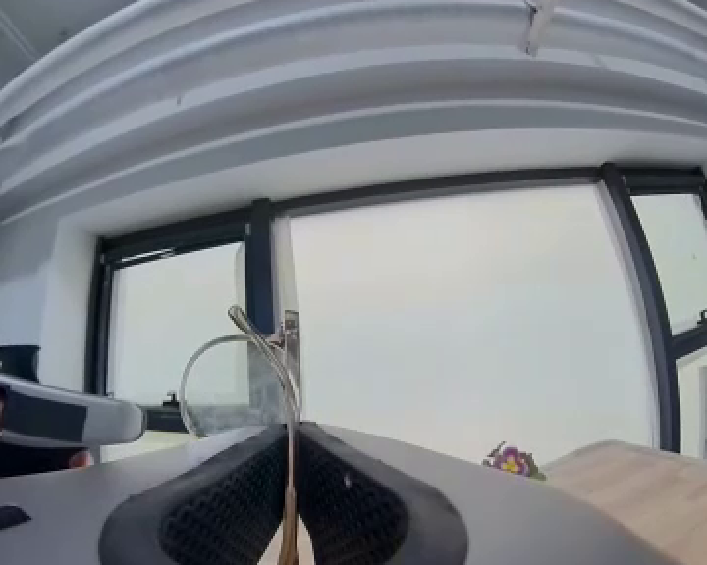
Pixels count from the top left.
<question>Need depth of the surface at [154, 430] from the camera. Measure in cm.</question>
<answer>Approx. 99.0 cm.</answer>
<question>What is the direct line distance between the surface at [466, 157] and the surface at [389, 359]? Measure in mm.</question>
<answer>Approx. 844 mm.</answer>
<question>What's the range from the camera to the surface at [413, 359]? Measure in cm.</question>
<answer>Approx. 112.4 cm.</answer>
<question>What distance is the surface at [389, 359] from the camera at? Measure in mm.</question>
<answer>Approx. 1126 mm.</answer>
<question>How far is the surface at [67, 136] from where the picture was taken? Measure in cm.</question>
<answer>Approx. 73.5 cm.</answer>
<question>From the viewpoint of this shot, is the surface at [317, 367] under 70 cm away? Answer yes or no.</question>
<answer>No.</answer>
